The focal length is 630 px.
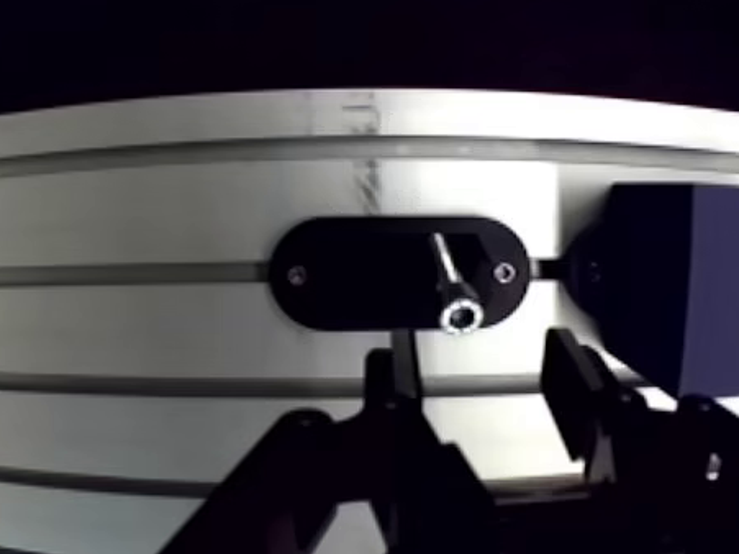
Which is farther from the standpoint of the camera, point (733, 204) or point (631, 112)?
point (631, 112)

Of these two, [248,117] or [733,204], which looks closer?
[733,204]

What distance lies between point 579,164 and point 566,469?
0.14 metres

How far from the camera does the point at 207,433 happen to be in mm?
265

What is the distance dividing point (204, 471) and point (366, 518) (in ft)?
0.25

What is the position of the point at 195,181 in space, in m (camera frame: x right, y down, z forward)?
(-0.071, -0.039, 0.249)

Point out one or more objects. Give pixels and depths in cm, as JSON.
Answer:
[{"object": "black holder", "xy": [335, 274], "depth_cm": 24.5}, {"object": "bolt", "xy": [454, 287], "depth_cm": 21.1}, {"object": "blue block", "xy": [721, 290], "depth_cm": 19.0}]

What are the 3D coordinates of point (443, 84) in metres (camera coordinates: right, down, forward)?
(0.030, -0.079, 0.249)

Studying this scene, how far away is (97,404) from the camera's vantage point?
262 millimetres

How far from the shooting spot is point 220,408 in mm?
263

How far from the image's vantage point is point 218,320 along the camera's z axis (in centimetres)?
25.8

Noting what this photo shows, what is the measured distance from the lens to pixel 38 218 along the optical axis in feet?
0.82

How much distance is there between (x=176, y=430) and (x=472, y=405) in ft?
0.43

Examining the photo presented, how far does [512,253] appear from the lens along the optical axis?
24.8 centimetres

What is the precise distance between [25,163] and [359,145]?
151 mm

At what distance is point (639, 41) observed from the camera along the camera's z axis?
9.94 inches

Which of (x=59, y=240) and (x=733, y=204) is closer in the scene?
(x=733, y=204)

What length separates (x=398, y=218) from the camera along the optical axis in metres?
0.25
